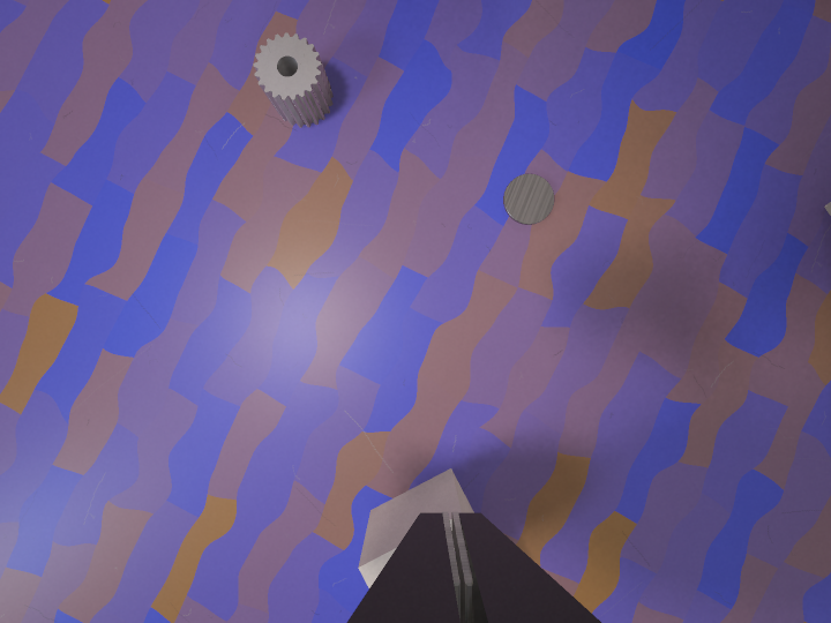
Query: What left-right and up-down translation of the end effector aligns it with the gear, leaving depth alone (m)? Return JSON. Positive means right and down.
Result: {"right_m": -0.056, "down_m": -0.154}
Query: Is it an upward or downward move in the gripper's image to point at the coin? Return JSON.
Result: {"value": "up"}
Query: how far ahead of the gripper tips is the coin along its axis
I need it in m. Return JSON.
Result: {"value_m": 0.055}
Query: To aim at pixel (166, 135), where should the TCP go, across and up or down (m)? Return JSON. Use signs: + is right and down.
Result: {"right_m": -0.120, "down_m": -0.147}
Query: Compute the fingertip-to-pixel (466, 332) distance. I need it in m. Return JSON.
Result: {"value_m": 0.084}
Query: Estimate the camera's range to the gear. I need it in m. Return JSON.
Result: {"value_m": 0.155}
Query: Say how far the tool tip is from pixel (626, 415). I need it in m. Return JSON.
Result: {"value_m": 0.104}
